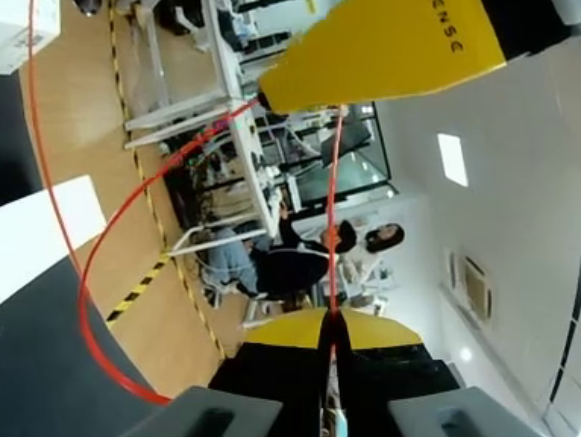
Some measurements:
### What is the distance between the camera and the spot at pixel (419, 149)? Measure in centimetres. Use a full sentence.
From the lens, the spot at pixel (419, 149) is about 428.9 cm away.

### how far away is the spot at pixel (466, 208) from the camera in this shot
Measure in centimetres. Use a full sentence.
The distance between the lens and the spot at pixel (466, 208) is 328.6 cm.

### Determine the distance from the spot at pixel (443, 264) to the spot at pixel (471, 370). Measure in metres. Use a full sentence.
Measured in 3D, the distance from the spot at pixel (443, 264) to the spot at pixel (471, 370) is 1.831 m.

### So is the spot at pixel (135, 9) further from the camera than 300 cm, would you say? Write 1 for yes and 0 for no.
0

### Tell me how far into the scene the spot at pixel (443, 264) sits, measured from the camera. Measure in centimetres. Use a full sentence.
In camera coordinates, the spot at pixel (443, 264) has a depth of 450.0 cm.

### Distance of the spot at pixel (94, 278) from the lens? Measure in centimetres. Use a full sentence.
The spot at pixel (94, 278) lies at roughly 126.6 cm from the camera.

